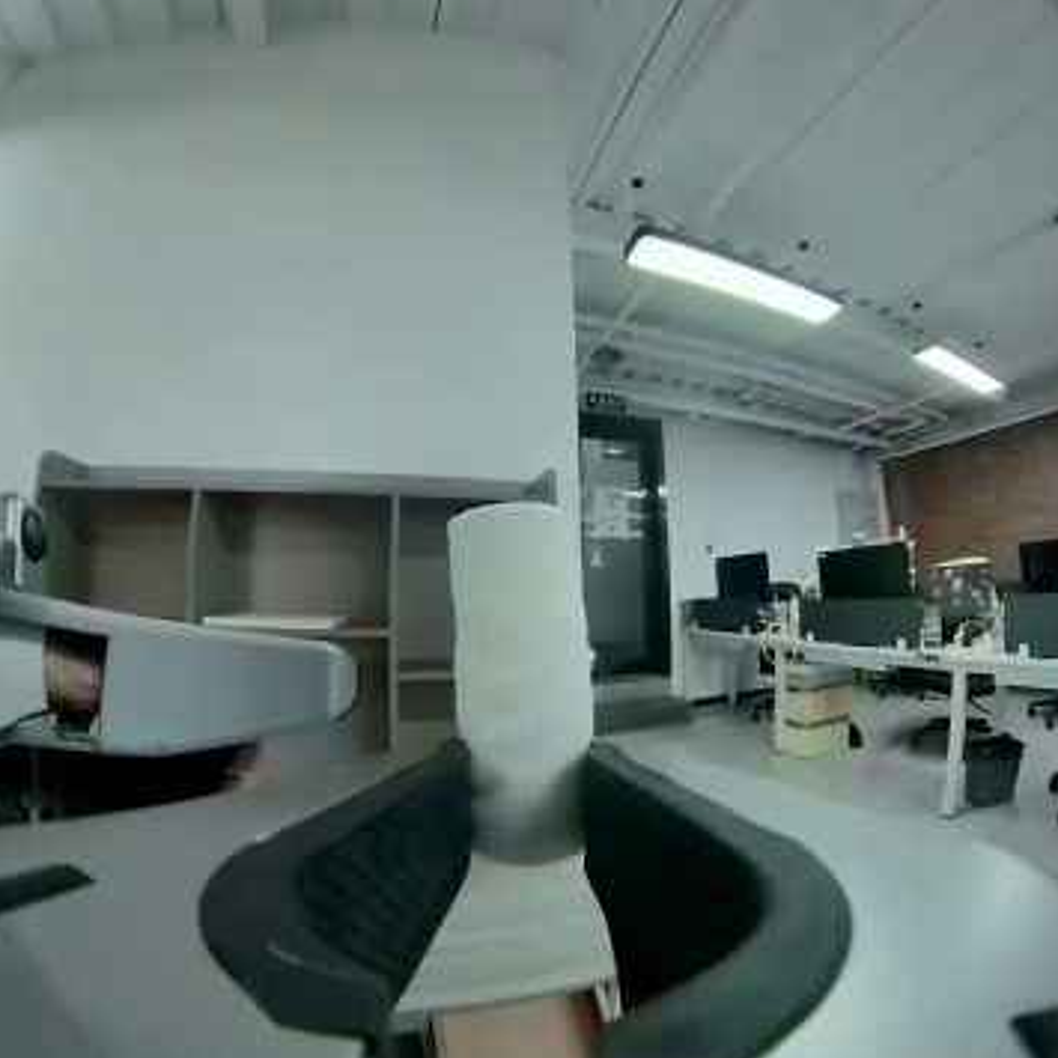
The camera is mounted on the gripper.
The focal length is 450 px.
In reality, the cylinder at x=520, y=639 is 3.2 cm wide.
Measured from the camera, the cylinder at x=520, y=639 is 10.3 cm away.
